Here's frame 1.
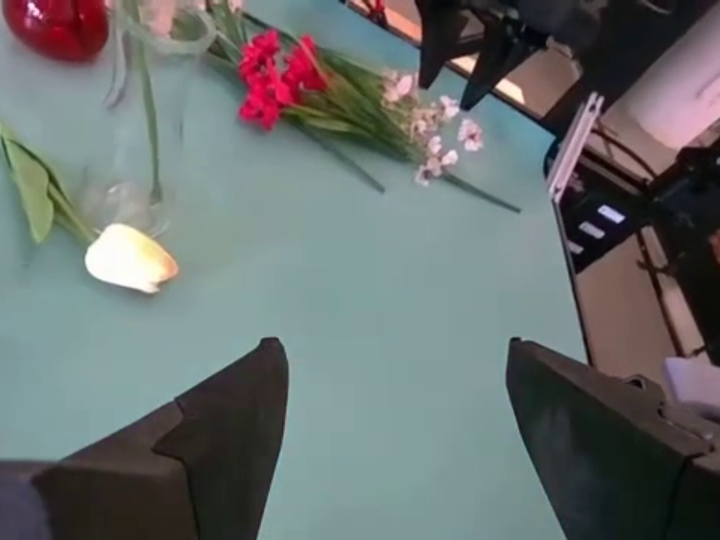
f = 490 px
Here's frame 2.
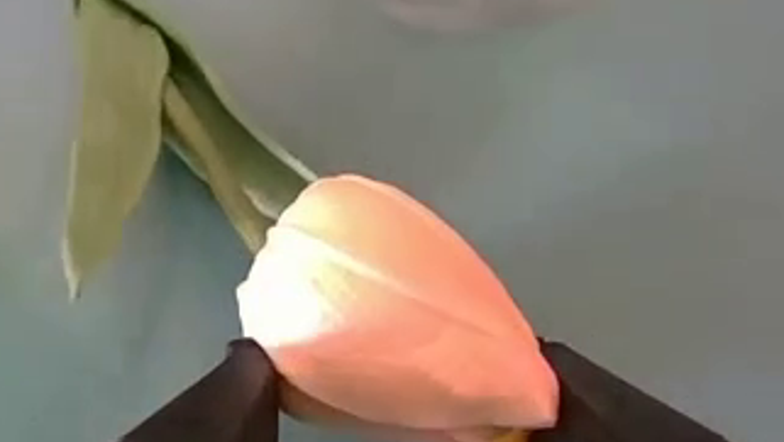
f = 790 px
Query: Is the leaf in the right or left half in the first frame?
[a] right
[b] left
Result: [b]
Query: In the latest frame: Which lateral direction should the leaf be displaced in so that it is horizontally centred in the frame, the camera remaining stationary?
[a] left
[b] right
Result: [b]
